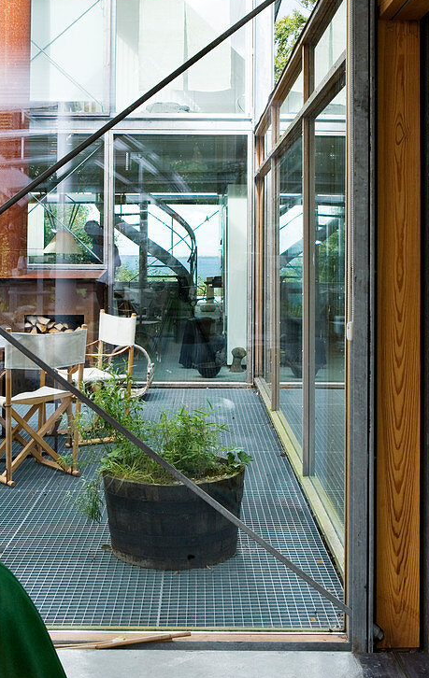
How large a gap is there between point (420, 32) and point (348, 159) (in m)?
0.49

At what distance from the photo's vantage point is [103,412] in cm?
288

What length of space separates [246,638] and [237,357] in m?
0.98

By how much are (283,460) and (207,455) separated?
286mm

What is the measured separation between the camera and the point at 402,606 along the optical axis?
280 centimetres

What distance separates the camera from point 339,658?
276 centimetres

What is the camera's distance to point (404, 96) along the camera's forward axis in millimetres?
2714

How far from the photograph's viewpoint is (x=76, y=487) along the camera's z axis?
9.52 ft

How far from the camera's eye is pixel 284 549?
2888mm

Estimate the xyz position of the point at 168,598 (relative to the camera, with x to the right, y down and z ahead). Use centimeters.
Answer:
(-16, 91, 286)

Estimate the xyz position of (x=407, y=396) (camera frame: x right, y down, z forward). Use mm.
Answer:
(653, 194, 2753)

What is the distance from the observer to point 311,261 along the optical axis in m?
3.00

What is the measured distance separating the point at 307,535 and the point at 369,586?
28cm

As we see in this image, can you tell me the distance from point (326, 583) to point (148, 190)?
1.53m

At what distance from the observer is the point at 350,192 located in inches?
108

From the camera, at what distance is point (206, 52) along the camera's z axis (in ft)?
9.11

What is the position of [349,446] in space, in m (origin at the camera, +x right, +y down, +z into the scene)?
(0.46, 0.37, 2.80)

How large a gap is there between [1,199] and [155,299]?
660 millimetres
